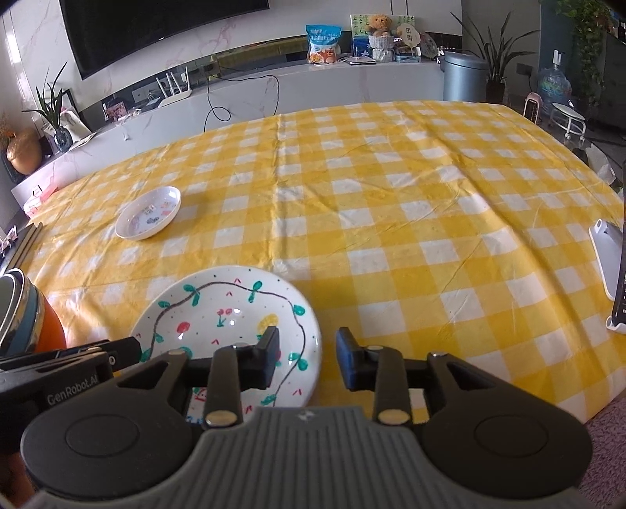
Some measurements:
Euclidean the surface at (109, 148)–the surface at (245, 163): 154.3cm
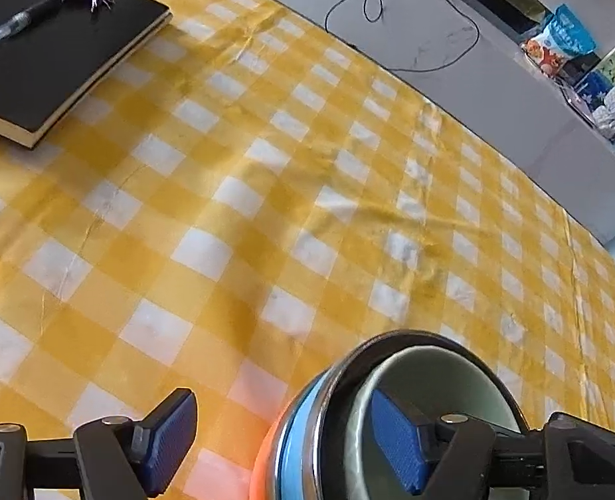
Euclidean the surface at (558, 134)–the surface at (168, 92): 150.5cm
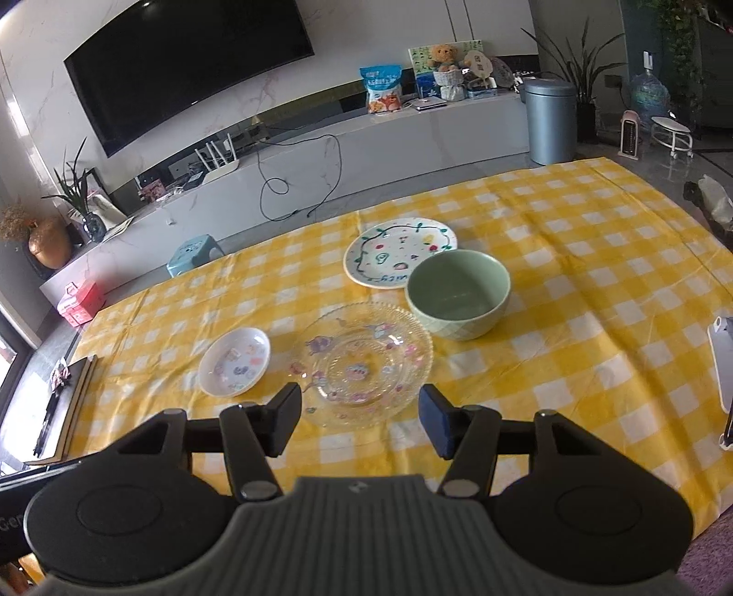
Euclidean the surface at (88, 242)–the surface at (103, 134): 71.2cm
